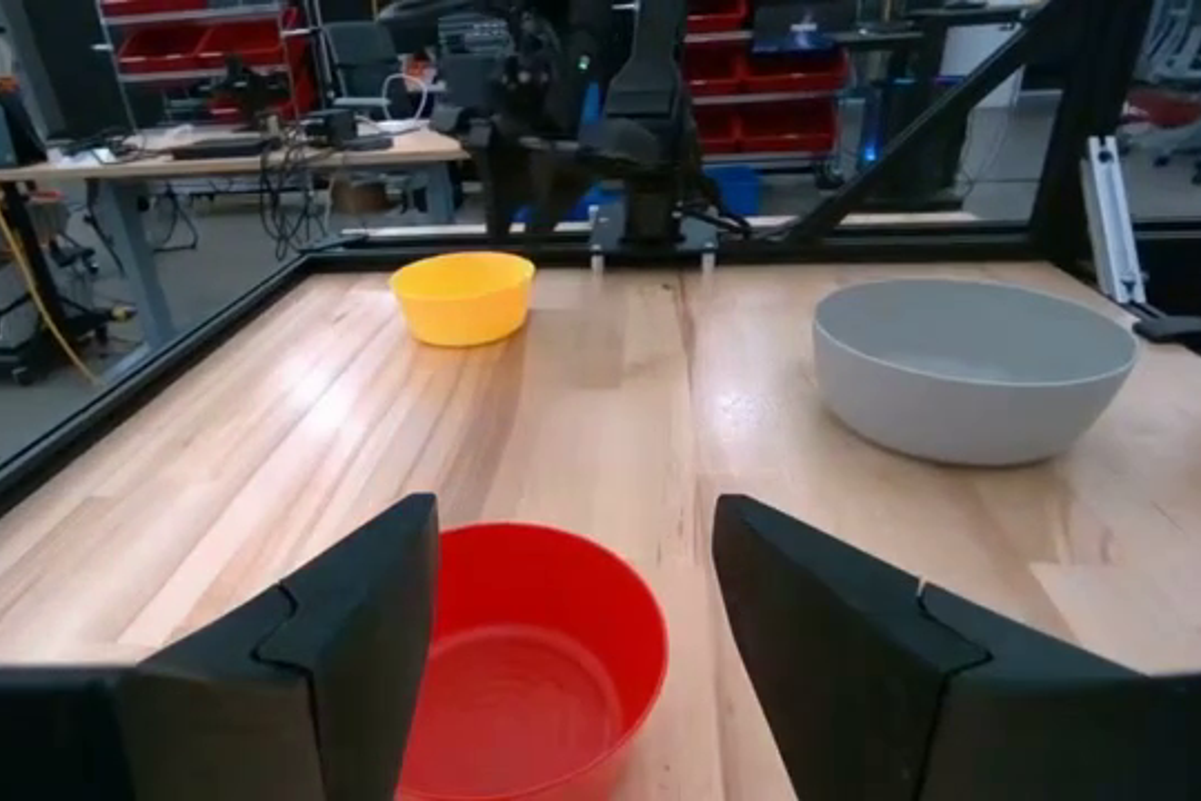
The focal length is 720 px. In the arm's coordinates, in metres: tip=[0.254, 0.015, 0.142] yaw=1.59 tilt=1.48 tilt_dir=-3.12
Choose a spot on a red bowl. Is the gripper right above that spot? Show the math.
Red bowl: pixel (546, 666)
Where the gripper would land: below the picture
Error right in the picture ~ -0.006 m
Error up in the picture ~ 0.129 m
Picture right, in the arm's axes = (cos(yaw), sin(yaw)) = (cos(1.59), sin(1.59)) = (-0.019, 1.000)
Picture up, in the arm's axes = (-sin(yaw), cos(yaw)) = (-1.000, -0.019)
Move = error right * picture right + error up * picture up = -0.006 * (-0.019, 1.000) + 0.129 * (-1.000, -0.019) = (-0.129, -0.008) m
Target = tip + move = (0.254, 0.015) + (-0.129, -0.008) = (0.125, 0.007) m
Distance to move = sqrt((-0.129)**2 + (-0.008)**2) = 0.129 m
Lined up (within 0.02 m)? 0.129 >= 0.02, so no
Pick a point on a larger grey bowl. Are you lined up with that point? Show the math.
Larger grey bowl: pixel (917, 392)
Where the gripper would land: below the picture
Error right in the picture ~ 0.193 m
Error up in the picture ~ 0.250 m
Picture right, in the arm's axes = (cos(yaw), sin(yaw)) = (cos(1.59), sin(1.59)) = (-0.019, 1.000)
Picture up, in the arm's axes = (-sin(yaw), cos(yaw)) = (-1.000, -0.019)
Move = error right * picture right + error up * picture up = 0.193 * (-0.019, 1.000) + 0.250 * (-1.000, -0.019) = (-0.254, 0.188) m
Target = tip + move = (0.254, 0.015) + (-0.254, 0.188) = (0.000, 0.203) m
Distance to move = sqrt((-0.254)**2 + 0.188**2) = 0.316 m
Lined up (within 0.02 m)? 0.316 >= 0.02, so no
